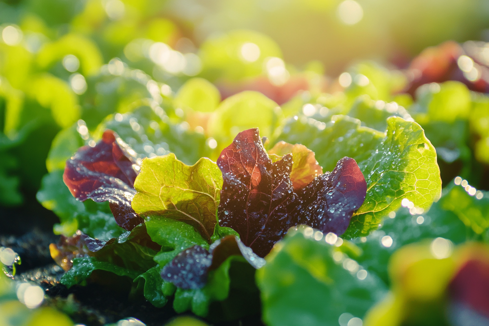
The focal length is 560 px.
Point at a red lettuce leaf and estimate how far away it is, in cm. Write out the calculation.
Position in the image: (277, 197)
Opposite edges: (223, 187), (361, 205)
Size in the image = √((361 - 223)² + (205 - 187)²) = 139 px
Real size ≈ 8.9 cm
Distance = focal length × real size / size in the image = 560 × 8.9 / 139 = 35.9 cm
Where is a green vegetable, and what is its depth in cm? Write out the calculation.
Position in the image: (179, 191)
Opposite edges: (136, 179), (218, 203)
Size in the image = √((218 - 136)² + (203 - 179)²) = 85 px
Real size ≈ 5.5 cm
Distance = focal length × real size / size in the image = 560 × 5.5 / 85 = 36.2 cm
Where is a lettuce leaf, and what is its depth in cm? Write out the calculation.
Position in the image: (376, 161)
Opposite edges: (290, 120), (439, 195)
Size in the image = √((439 - 290)² + (195 - 120)²) = 167 px
Real size ≈ 10.9 cm
Distance = focal length × real size / size in the image = 560 × 10.9 / 167 = 36.6 cm
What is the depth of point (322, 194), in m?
0.364
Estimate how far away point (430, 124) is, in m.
0.549
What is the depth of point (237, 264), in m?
0.338
